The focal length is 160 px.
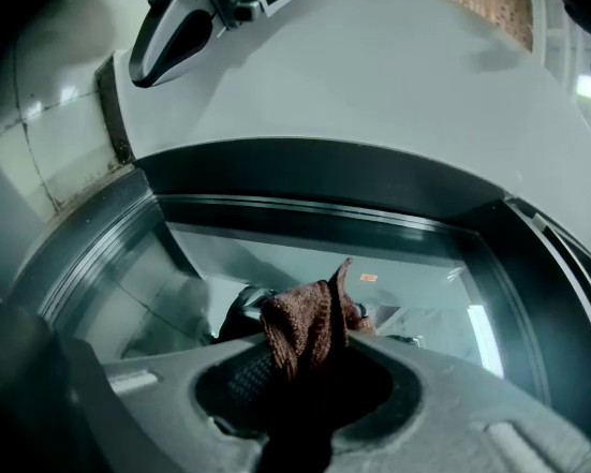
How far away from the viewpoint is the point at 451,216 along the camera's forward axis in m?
0.216

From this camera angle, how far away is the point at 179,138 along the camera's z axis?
0.283m

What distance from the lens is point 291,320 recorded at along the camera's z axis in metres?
0.075

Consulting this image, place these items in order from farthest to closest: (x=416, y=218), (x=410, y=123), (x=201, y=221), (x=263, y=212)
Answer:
(x=201, y=221)
(x=263, y=212)
(x=416, y=218)
(x=410, y=123)

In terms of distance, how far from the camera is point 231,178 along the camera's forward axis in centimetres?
28.0

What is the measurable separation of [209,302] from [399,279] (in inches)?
37.90

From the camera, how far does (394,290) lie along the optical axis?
1.293 ft

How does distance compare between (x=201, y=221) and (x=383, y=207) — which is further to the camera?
(x=201, y=221)

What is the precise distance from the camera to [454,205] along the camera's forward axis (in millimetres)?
203

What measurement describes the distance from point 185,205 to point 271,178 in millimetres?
236

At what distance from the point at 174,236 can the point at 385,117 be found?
619 millimetres

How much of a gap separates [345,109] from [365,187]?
0.123 m

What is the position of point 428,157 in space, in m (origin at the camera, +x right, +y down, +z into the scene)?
(0.215, -0.136, 0.203)

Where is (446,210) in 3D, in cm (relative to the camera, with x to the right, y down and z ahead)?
(26.1, -4.9, 21.3)

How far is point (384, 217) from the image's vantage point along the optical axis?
253 mm

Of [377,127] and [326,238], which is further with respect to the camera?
[326,238]

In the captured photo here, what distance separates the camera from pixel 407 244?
278mm
